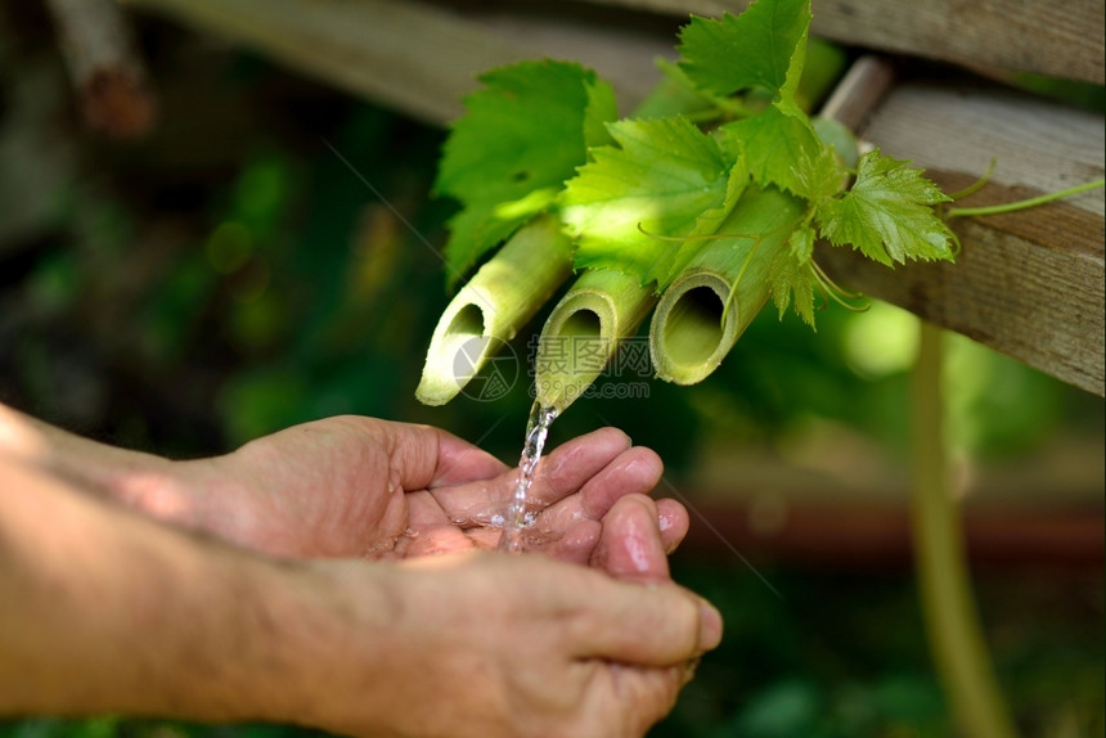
Could you tell me the width of the green bamboo tube at (711, 288), in cm? Reply in plain English. -> Probably around 2.4 centimetres.
how far is the green leaf at (517, 151) from the green bamboo tube at (711, 288) in real life
Use cm. Reply in plain English. -> 9.3 centimetres
